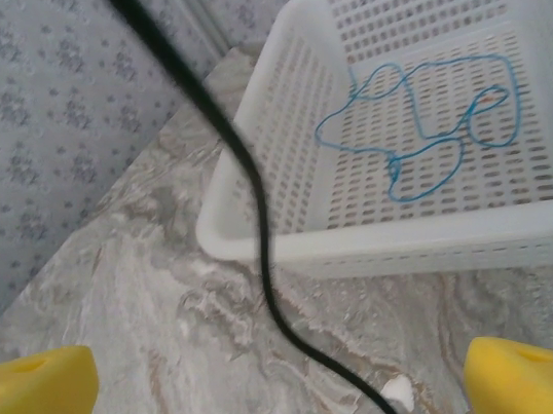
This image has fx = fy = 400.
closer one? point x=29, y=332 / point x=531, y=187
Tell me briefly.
The nearer to the camera, of point x=29, y=332 and point x=531, y=187, is point x=531, y=187.
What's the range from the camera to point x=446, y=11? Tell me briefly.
In camera coordinates, point x=446, y=11 has a depth of 40.9 centimeters.
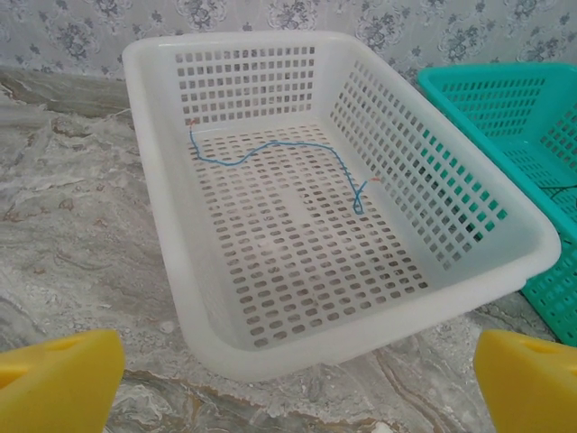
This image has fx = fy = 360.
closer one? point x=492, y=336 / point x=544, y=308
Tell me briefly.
The nearer to the camera, of point x=492, y=336 and point x=544, y=308, is point x=492, y=336.
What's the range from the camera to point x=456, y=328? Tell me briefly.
In camera coordinates, point x=456, y=328 has a depth of 30.8 centimeters.
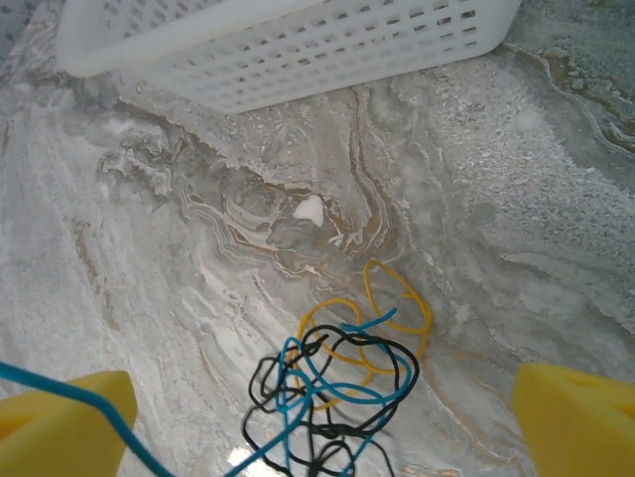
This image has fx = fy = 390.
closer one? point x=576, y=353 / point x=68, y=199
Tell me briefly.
The nearer to the camera, of point x=576, y=353 and point x=68, y=199, is point x=576, y=353.
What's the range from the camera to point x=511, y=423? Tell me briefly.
In camera coordinates, point x=511, y=423 has a depth of 16.2 centimeters.
